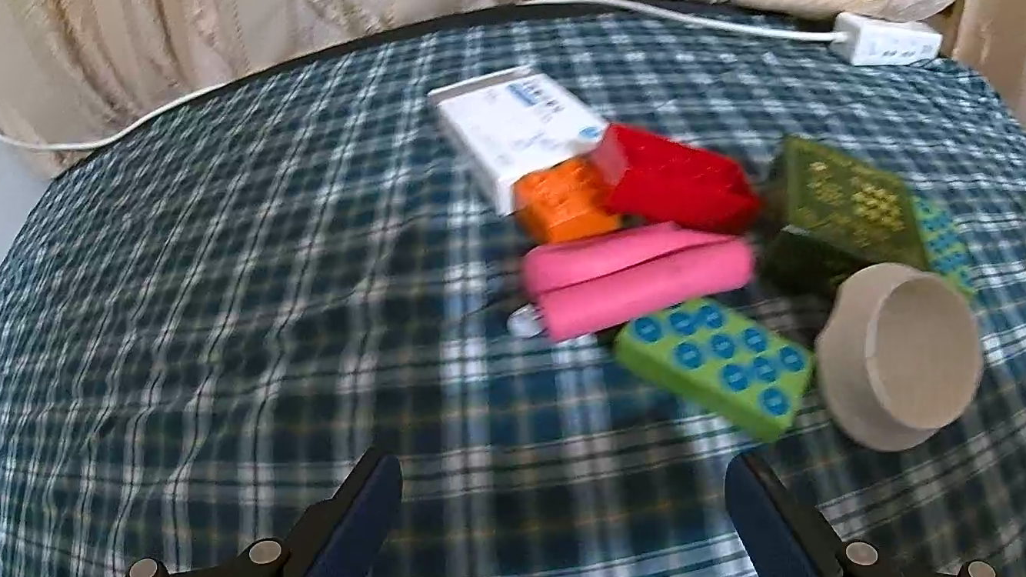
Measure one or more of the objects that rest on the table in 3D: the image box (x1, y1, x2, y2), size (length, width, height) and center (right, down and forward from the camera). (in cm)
- beige cup: [816, 264, 983, 452]; [6.2, 4.7, 4.2]; [12.4, 2.3, 11.3] cm

